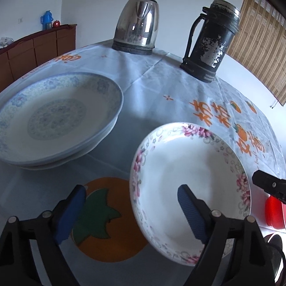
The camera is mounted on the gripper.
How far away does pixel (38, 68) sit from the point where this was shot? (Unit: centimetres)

24.1cm

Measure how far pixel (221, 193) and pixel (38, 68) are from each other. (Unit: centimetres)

48.4cm

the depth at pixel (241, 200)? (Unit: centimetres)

14.0cm

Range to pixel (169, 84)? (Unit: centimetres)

30.3cm

